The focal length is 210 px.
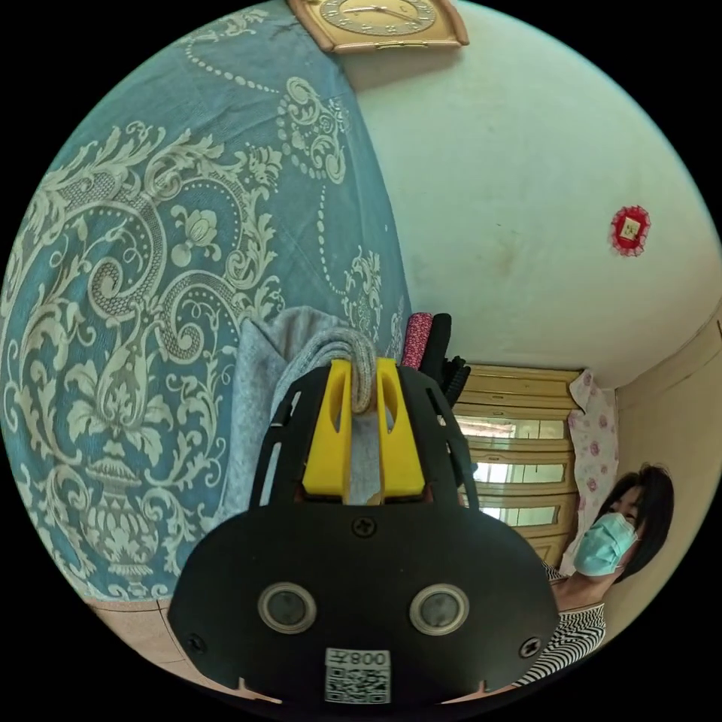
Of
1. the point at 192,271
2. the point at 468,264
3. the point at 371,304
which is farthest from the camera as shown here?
the point at 468,264

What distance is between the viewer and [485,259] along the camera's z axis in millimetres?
842

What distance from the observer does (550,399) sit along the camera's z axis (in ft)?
4.995

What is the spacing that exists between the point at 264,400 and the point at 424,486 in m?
0.201

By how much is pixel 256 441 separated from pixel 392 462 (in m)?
0.190

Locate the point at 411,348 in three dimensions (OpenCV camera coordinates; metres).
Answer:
(0.256, -0.103, 1.110)

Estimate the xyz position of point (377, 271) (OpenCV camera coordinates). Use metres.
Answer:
(0.046, -0.301, 0.623)

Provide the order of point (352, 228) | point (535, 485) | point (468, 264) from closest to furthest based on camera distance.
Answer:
point (352, 228) < point (468, 264) < point (535, 485)

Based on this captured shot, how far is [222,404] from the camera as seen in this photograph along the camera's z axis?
0.605 ft

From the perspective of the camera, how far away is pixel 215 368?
175 millimetres

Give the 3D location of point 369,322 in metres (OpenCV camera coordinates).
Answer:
(0.019, -0.131, 0.600)

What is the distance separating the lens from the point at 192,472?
14.2 centimetres

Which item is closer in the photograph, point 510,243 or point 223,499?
point 223,499

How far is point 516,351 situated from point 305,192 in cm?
193.0

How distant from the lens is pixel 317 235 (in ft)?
1.023

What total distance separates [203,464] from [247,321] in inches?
6.09

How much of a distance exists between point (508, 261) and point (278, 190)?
41.32 inches

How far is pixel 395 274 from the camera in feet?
2.766

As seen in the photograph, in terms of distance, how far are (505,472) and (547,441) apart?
50.7 cm

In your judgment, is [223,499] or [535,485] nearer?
[223,499]

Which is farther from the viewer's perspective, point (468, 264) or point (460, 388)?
point (460, 388)

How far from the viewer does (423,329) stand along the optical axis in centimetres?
114.4

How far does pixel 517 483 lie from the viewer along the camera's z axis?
143.6cm
